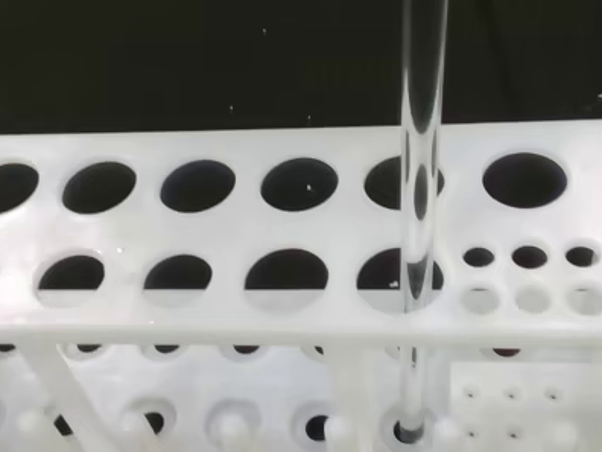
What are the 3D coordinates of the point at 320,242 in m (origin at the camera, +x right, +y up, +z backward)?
(0.005, -0.004, -0.242)

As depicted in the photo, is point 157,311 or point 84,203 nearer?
point 157,311

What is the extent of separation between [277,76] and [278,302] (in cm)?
20.1

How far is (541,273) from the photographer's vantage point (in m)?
0.227

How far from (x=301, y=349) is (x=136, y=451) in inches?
3.54

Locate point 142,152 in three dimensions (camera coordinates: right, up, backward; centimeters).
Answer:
(-4.6, 2.1, -27.1)

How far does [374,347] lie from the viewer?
225mm

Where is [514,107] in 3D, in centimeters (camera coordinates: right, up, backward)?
(8.8, 4.9, -38.7)

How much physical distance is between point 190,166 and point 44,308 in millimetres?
61

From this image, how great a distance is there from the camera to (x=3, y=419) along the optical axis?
0.318m

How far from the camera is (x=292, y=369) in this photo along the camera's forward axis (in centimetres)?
31.8

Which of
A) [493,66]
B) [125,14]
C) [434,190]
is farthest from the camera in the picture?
[125,14]

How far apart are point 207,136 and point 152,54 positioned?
177mm

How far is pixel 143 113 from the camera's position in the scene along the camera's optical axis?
0.412 metres

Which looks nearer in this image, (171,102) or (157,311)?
(157,311)

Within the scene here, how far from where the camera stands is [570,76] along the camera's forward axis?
395 mm

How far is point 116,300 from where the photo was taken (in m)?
0.236

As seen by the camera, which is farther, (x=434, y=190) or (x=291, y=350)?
(x=291, y=350)

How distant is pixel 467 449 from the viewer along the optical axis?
11.02 inches

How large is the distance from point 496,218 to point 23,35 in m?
0.298

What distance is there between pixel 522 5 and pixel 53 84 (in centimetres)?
21.6

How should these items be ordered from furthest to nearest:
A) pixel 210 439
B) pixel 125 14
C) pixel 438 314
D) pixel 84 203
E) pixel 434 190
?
pixel 125 14, pixel 210 439, pixel 84 203, pixel 434 190, pixel 438 314

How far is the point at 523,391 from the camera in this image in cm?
28.7
